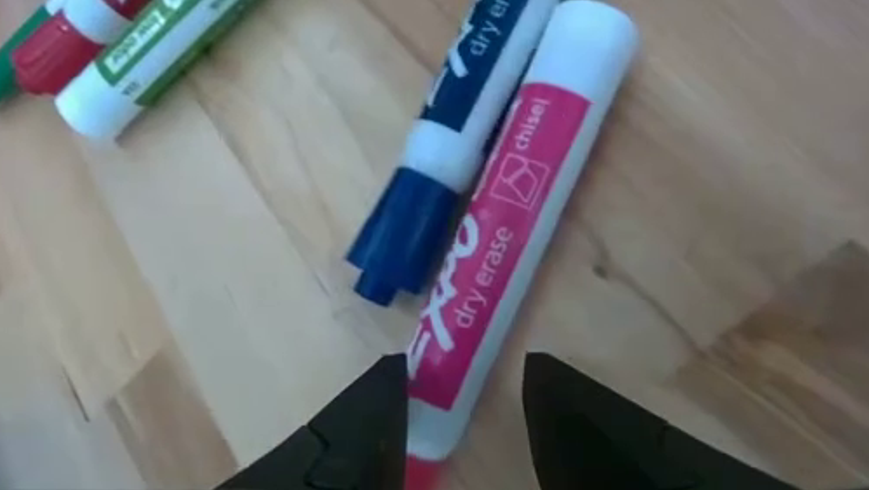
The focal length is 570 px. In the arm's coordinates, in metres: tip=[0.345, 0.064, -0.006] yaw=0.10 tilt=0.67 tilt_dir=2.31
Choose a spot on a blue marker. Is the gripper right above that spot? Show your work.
Blue marker: pixel (406, 229)
Going straight down, the gripper lands at: (471, 382)
Gap right in the image ≈ -0.011 m
Gap up in the image ≈ 0.030 m
Image right, in the arm's axes = (cos(yaw), sin(yaw)) = (cos(0.10), sin(0.10)) = (0.995, 0.100)
Image up, in the arm's axes = (-sin(yaw), cos(yaw)) = (-0.100, 0.995)
Move = gap right × image right + gap up × image up = -0.011 × (0.995, 0.100) + 0.030 × (-0.100, 0.995) = (-0.014, 0.029) m
Goal = tip + move = (0.345, 0.064) + (-0.014, 0.029) = (0.331, 0.093) m
Length of the move = √((-0.014)² + 0.029²) = 0.032 m
Lined up (within 0.02 m)? 0.032 ≥ 0.02, so no
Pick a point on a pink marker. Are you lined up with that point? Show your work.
Pink marker: pixel (587, 42)
Going straight down, the gripper lands at: (471, 382)
Gap right in the image ≈ 0.026 m
Gap up in the image ≈ 0.062 m
Image right, in the arm's axes = (cos(yaw), sin(yaw)) = (cos(0.10), sin(0.10)) = (0.995, 0.100)
Image up, in the arm's axes = (-sin(yaw), cos(yaw)) = (-0.100, 0.995)
Move = gap right × image right + gap up × image up = 0.026 × (0.995, 0.100) + 0.062 × (-0.100, 0.995) = (0.020, 0.064) m
Goal = tip + move = (0.345, 0.064) + (0.020, 0.064) = (0.365, 0.128) m
Length of the move = √(0.020² + 0.064²) = 0.067 m
Lined up (within 0.02 m)? 0.067 ≥ 0.02, so no
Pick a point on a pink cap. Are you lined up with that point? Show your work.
Pink cap: pixel (54, 54)
Going straight down, the gripper lands at: (471, 382)
Gap right in the image ≈ -0.134 m
Gap up in the image ≈ 0.101 m
Image right, in the arm's axes = (cos(yaw), sin(yaw)) = (cos(0.10), sin(0.10)) = (0.995, 0.100)
Image up, in the arm's axes = (-sin(yaw), cos(yaw)) = (-0.100, 0.995)
Move = gap right × image right + gap up × image up = -0.134 × (0.995, 0.100) + 0.101 × (-0.100, 0.995) = (-0.143, 0.087) m
Goal = tip + move = (0.345, 0.064) + (-0.143, 0.087) = (0.202, 0.151) m
Length of the move = √((-0.143)² + 0.087²) = 0.167 m
Lined up (within 0.02 m)? 0.167 ≥ 0.02, so no
